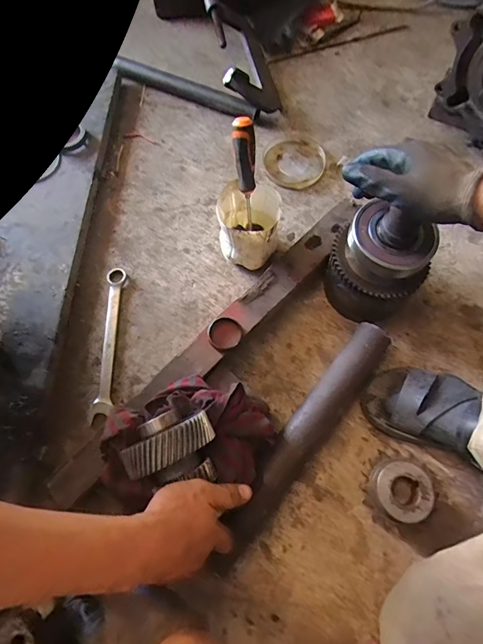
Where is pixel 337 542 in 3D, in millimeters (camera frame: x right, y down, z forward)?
(126, 289, 529)

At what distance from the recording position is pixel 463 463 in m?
0.55

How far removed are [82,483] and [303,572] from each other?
0.30m

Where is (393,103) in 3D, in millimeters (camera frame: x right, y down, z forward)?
(319, -459, 810)

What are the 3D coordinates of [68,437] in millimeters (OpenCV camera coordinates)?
(-249, 166, 561)

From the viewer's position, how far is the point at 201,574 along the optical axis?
51.0cm

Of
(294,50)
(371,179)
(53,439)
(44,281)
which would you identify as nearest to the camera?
(371,179)

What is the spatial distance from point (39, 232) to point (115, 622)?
56.3cm

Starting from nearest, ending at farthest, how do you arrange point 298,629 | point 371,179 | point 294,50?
point 371,179 → point 298,629 → point 294,50

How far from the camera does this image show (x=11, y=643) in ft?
1.06

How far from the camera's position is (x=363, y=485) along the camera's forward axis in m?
0.54

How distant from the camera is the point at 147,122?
78.0 centimetres

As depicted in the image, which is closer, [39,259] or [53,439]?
[53,439]

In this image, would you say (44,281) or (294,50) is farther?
(294,50)

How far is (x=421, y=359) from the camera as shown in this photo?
0.61 meters

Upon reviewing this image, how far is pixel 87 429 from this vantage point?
22.43 inches

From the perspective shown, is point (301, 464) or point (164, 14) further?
point (164, 14)

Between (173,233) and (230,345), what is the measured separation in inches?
9.96

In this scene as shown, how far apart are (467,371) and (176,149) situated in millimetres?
643

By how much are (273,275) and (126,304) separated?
0.24 metres

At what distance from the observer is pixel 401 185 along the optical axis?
1.293 ft

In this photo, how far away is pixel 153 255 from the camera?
672 mm

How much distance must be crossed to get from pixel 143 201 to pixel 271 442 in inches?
18.79
